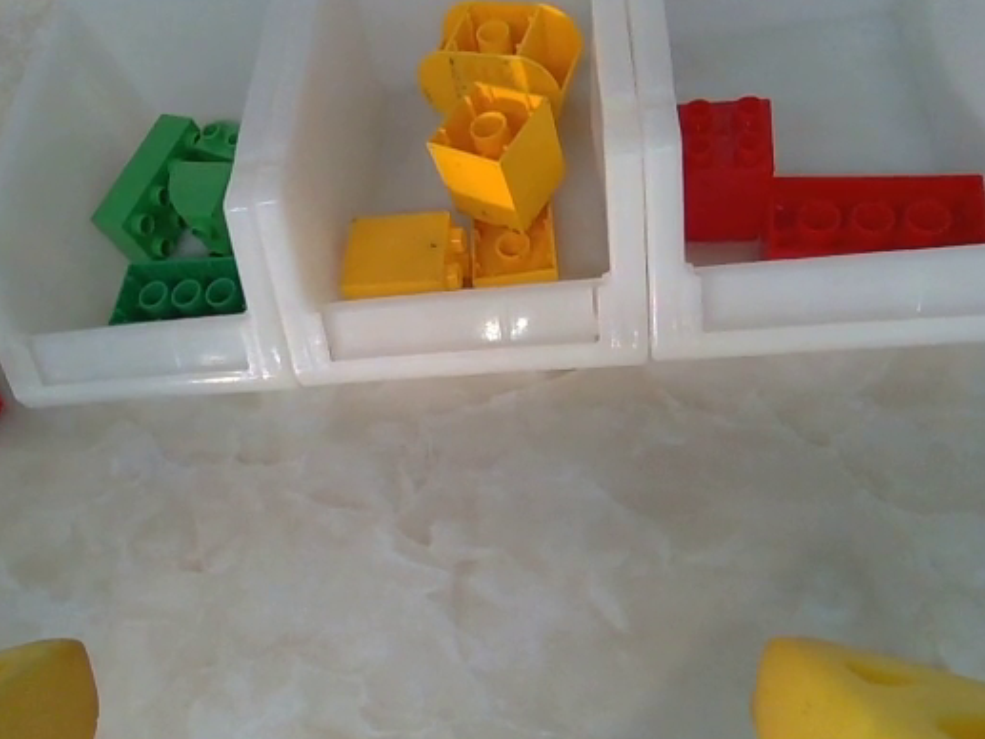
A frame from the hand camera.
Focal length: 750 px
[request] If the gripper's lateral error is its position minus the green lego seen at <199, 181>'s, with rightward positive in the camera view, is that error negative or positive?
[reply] positive
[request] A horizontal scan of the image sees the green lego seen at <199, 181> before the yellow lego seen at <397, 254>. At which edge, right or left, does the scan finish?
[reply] right
